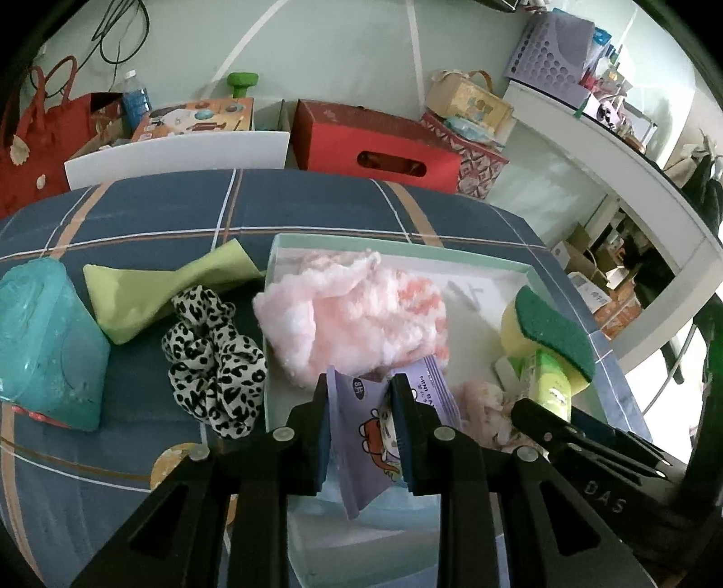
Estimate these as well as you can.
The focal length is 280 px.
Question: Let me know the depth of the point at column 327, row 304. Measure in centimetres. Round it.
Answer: 16 cm.

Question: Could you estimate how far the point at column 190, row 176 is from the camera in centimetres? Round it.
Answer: 28 cm.

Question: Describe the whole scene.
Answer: A black two-fingered gripper is holding a purple packet over a pale tray that also holds a fluffy pink item and a green and yellow sponge. The tray sits on a dark blue surface with striped lines, next to a spotted scrunchie, a light green cloth and a teal object. Boxes, a red bag and a white shelf with assorted items are in the background.

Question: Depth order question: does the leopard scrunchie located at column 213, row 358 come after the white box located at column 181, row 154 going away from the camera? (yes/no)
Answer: No.

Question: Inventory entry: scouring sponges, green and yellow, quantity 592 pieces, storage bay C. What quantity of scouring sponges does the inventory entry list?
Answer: 592 pieces

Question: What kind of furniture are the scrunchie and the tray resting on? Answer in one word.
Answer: Table

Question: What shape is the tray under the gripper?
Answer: The tray is rectangular.

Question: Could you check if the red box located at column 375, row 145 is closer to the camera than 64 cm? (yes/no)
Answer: Yes.

